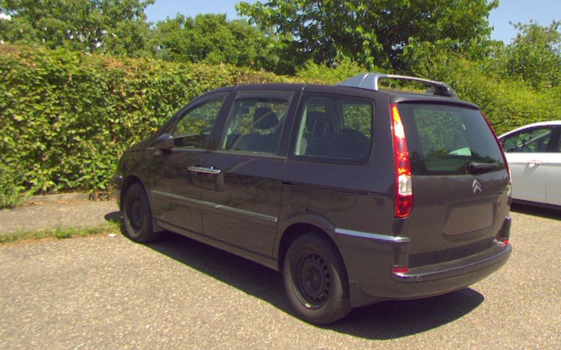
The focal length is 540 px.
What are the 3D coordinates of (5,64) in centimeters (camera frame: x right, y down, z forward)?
(-350, -137, 709)

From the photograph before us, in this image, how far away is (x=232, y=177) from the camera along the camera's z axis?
15.2ft

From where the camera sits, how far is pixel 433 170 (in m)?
3.60

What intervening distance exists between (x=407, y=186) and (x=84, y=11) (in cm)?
1541

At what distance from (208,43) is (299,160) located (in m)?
33.4

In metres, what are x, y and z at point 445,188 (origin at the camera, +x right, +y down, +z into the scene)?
(1.11, 0.08, 3.57)

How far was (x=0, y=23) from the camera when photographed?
635 inches

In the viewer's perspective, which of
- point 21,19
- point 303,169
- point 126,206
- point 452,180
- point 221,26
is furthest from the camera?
point 221,26

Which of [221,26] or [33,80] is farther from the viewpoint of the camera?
[221,26]

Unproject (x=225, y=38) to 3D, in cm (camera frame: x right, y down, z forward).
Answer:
(-372, -891, 3643)

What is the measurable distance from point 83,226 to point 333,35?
18548 millimetres

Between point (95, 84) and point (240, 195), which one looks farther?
point (95, 84)

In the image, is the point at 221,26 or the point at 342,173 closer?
the point at 342,173

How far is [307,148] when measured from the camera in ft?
13.7

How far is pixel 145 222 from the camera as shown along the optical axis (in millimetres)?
5928

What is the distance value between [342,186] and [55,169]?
17.4 feet

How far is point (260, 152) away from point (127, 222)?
2.49 meters

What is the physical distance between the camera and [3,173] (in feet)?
23.7

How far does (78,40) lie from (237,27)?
73.8 feet

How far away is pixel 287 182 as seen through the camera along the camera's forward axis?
4.16 metres

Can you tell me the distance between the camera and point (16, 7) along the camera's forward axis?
16842mm

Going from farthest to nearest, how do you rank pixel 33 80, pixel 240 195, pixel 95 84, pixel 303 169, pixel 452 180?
pixel 95 84 → pixel 33 80 → pixel 240 195 → pixel 303 169 → pixel 452 180

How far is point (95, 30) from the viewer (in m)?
18.9
